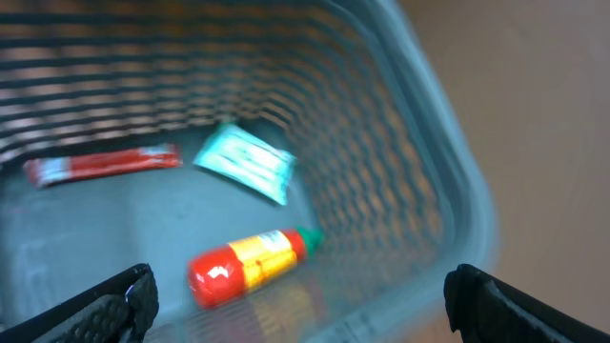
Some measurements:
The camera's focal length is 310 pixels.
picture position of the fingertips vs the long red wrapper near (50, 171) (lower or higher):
Lower
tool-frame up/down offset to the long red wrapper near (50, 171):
Down by 8 centimeters
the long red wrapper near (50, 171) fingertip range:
38 centimeters
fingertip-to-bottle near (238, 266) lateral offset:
Left by 8 centimeters
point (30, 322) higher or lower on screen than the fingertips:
Lower
